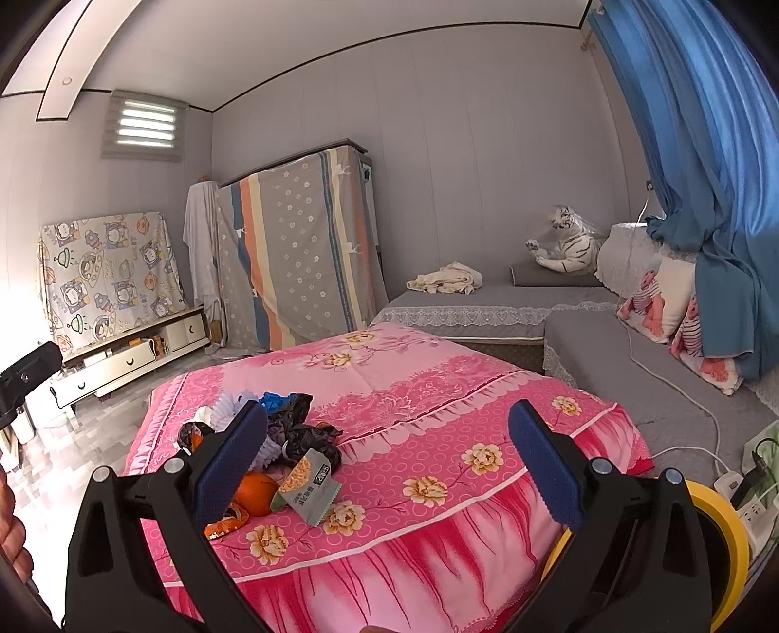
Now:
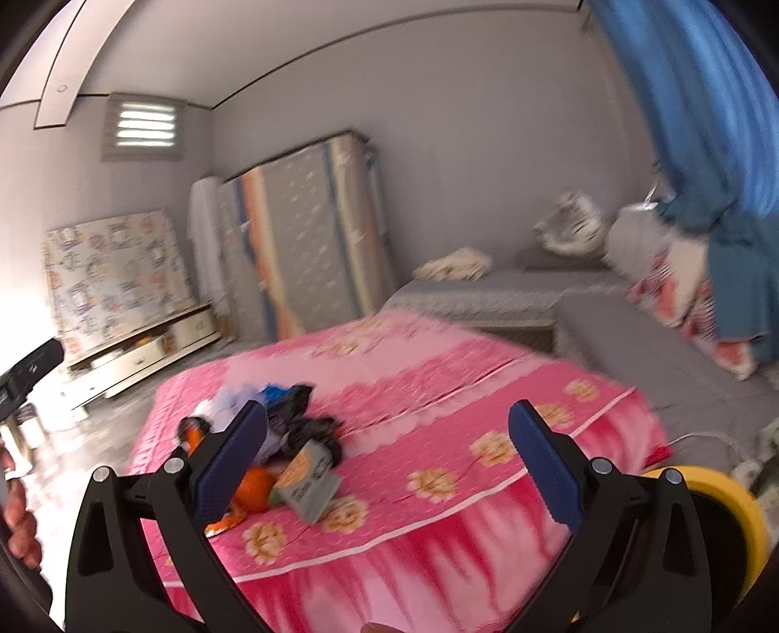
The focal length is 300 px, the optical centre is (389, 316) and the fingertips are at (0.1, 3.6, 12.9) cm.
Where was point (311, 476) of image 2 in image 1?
[312, 482]
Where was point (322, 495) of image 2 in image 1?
[322, 500]
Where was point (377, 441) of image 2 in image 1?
[372, 450]
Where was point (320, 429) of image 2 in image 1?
[320, 438]
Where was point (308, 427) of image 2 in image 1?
[308, 435]
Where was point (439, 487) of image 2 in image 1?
[433, 493]
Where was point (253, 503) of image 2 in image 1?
[255, 507]
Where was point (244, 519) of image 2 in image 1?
[247, 522]
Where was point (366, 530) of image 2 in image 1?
[364, 533]
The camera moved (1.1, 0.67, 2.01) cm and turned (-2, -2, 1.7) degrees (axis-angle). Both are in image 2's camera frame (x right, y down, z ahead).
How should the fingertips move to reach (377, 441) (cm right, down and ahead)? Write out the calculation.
In image 1: (372, 450)
Lens distortion: small
Corrected for the turn = (372, 450) rotated by (2, 2, -1.7) degrees = (386, 438)
Parallax in x = 386 - 377 = 9 px, too small to triangulate
Depth by eye ≈ 34.4 cm
Right of the camera ≈ -1.6 cm
Down from the camera ≈ 15.3 cm
From the fingertips = (right, down, depth) - fingertips = (-1.6, 15.3, 34.4) - (0.1, 3.6, 12.9) = (-1.7, 11.7, 21.5) cm
Between the fingers? no
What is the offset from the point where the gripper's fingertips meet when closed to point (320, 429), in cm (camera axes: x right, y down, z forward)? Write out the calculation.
In image 1: (320, 438)
Lens distortion: small
Corrected for the turn = (320, 438) rotated by (2, 2, -1.7) degrees = (335, 427)
Parallax in x = 335 - 320 = 15 px
Pixels from centre = 335 - 389 = -54 px
Depth = (focal length · move right - pixels from centre · move ahead) / parallax = (300 · 1.1 - (-54) · 2.01) / 15 = (330 - (-108.54)) / 15 = 438.54 / 15 = 29.2 cm
Right of the camera ≈ -7.3 cm
Down from the camera ≈ 11.8 cm
From the fingertips = (right, down, depth) - fingertips = (-7.3, 11.8, 29.2) - (0.1, 3.6, 12.9) = (-7.4, 8.2, 16.3) cm
Between the fingers? no
